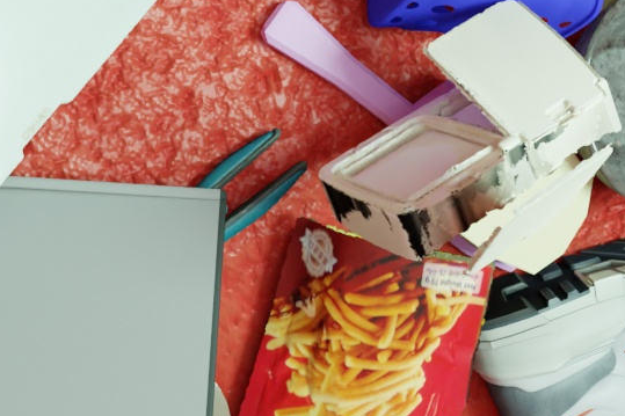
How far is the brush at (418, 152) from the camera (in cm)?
63.4
